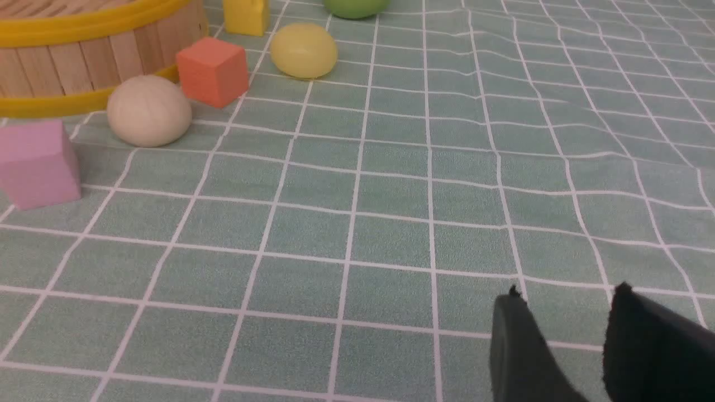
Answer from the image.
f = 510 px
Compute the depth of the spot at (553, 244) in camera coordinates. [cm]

27.7

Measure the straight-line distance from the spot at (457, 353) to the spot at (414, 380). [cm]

2.4

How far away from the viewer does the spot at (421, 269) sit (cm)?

26.9

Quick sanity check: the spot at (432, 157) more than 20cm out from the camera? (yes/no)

Yes

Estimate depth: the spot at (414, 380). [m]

0.219

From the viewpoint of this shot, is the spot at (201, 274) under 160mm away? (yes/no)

No

